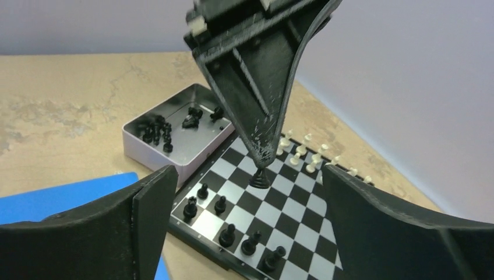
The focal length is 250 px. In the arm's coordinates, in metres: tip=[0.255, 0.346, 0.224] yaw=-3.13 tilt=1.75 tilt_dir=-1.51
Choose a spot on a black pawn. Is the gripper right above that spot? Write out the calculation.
Black pawn: at (227, 235)
Where the gripper would land: below the image
Offset right in the image ≈ 0.021 m
Offset up in the image ≈ 0.062 m
Image right, in the arm's axes = (cos(yaw), sin(yaw)) = (cos(-3.13), sin(-3.13)) = (-1.000, -0.012)
Image up, in the arm's axes = (-sin(yaw), cos(yaw)) = (0.012, -1.000)
Move = offset right × image right + offset up × image up = 0.021 × (-1.000, -0.012) + 0.062 × (0.012, -1.000) = (-0.020, -0.062) m
New position = tip + move = (0.255, 0.346) + (-0.020, -0.062) = (0.235, 0.284) m
Length of the move = √((-0.020)² + (-0.062)²) = 0.065 m
Lined up (within 0.02 m)? 0.065 ≥ 0.02, so no
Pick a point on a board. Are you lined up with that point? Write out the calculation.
Board: at (282, 210)
Where the gripper would land: below the image
Offset right in the image ≈ 0.101 m
Offset up in the image ≈ 0.119 m
Image right, in the arm's axes = (cos(yaw), sin(yaw)) = (cos(-3.13), sin(-3.13)) = (-1.000, -0.012)
Image up, in the arm's axes = (-sin(yaw), cos(yaw)) = (0.012, -1.000)
Move = offset right × image right + offset up × image up = 0.101 × (-1.000, -0.012) + 0.119 × (0.012, -1.000) = (-0.100, -0.120) m
New position = tip + move = (0.255, 0.346) + (-0.100, -0.120) = (0.155, 0.226) m
Length of the move = √((-0.100)² + (-0.120)²) = 0.156 m
Lined up (within 0.02 m)? 0.156 ≥ 0.02, so no
